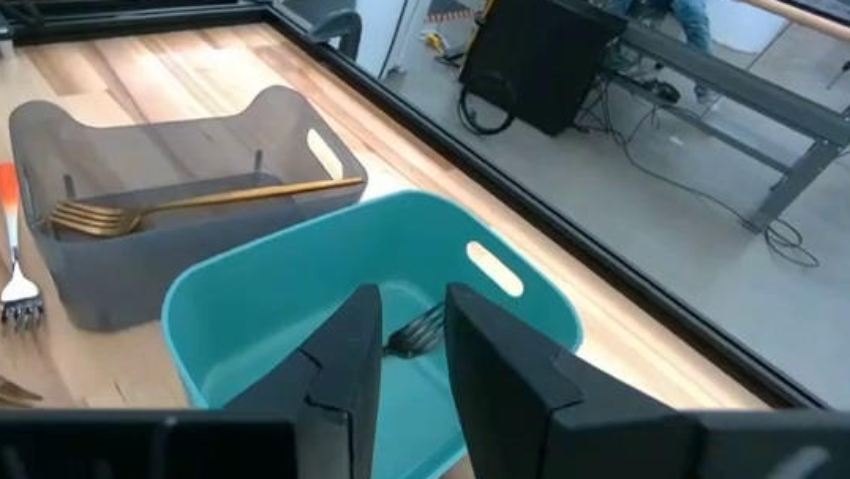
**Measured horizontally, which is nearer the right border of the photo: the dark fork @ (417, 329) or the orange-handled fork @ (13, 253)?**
The dark fork.

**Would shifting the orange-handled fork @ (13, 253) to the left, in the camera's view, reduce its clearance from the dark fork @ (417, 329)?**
No.

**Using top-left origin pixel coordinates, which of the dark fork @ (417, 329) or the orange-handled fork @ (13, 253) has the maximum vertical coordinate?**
The dark fork.

